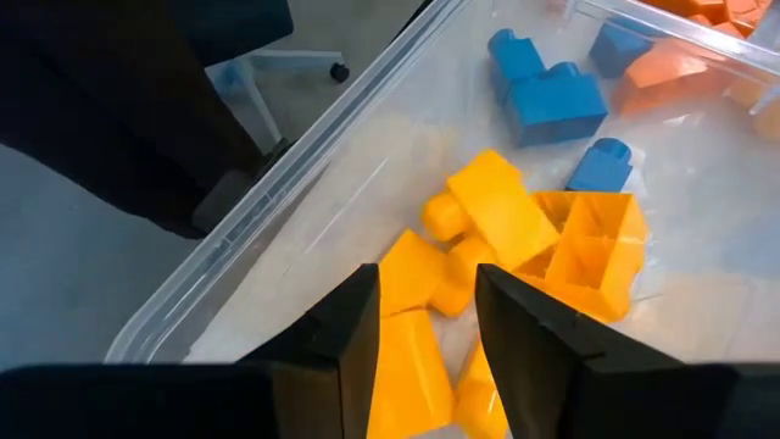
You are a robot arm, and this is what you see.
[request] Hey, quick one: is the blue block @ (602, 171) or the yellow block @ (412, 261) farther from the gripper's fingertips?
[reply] the blue block
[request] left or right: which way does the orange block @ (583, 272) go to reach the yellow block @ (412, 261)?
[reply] left
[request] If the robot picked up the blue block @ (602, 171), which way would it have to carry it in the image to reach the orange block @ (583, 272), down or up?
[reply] down
